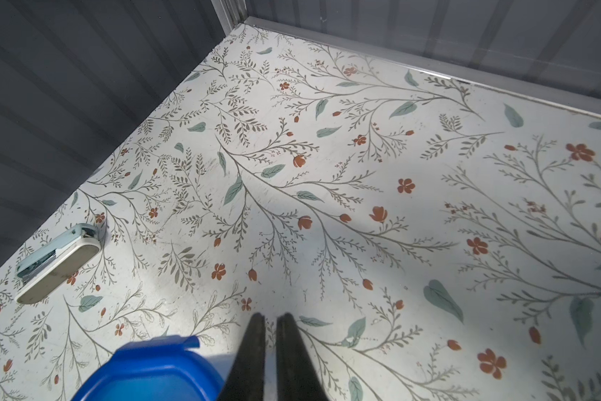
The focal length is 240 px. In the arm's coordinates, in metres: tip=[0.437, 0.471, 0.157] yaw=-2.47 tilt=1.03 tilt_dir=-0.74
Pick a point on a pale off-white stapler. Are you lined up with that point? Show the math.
Pale off-white stapler: pixel (57, 264)
Going straight down, the gripper lands at: (315, 338)
Error right in the picture: about -0.298 m
Error up in the picture: about 0.070 m
Picture right, in the arm's axes = (cos(yaw), sin(yaw)) = (cos(-2.47), sin(-2.47)) = (-0.783, -0.622)
Picture up, in the arm's axes = (-sin(yaw), cos(yaw)) = (0.622, -0.783)
Move = error right * picture right + error up * picture up = -0.298 * (-0.783, -0.622) + 0.070 * (0.622, -0.783) = (0.277, 0.131) m
Target = tip + move = (0.437, 0.471) + (0.277, 0.131) = (0.714, 0.602) m
Distance to move = sqrt(0.277^2 + 0.131^2) = 0.306 m
Lined up (within 0.02 m)? 0.306 >= 0.02, so no
